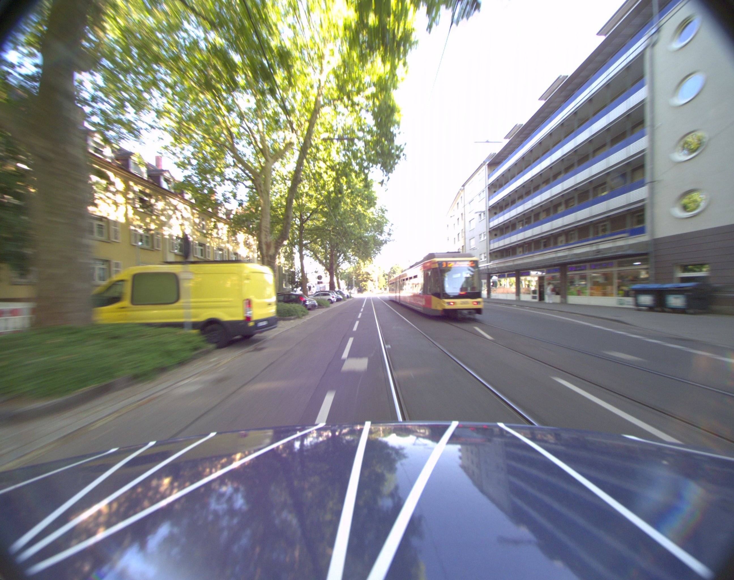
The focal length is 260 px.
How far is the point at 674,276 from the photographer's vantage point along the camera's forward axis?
42.9ft

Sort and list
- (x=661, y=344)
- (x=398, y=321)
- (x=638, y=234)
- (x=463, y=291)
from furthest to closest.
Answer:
(x=638, y=234) > (x=463, y=291) > (x=398, y=321) > (x=661, y=344)

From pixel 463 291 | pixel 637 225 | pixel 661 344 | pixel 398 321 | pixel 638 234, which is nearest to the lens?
pixel 661 344

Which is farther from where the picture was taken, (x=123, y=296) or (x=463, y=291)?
(x=463, y=291)

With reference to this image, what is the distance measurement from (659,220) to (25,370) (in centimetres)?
2332

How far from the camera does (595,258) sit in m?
16.5

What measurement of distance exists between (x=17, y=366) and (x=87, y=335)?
1.29 metres

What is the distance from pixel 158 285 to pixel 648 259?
2253 centimetres

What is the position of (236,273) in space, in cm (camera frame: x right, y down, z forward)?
(-371, -54, 725)

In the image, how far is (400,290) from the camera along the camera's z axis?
78.9 feet

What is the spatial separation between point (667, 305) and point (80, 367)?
20516 mm

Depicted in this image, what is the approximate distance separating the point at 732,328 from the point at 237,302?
53.4ft

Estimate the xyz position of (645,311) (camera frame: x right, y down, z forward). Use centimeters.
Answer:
(1477, 100, 1373)

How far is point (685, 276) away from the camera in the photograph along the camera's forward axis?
12.6 meters

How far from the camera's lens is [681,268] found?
549 inches

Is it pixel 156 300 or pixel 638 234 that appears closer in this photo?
pixel 156 300

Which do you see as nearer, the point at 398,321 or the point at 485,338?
the point at 485,338

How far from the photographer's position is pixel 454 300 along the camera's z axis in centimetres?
1123

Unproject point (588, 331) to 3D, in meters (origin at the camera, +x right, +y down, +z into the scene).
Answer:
(7.86, 1.39, 9.23)

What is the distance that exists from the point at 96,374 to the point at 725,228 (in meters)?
21.3

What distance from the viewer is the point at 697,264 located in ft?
40.2

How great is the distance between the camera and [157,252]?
2145 centimetres

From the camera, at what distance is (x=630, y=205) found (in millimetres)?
15436
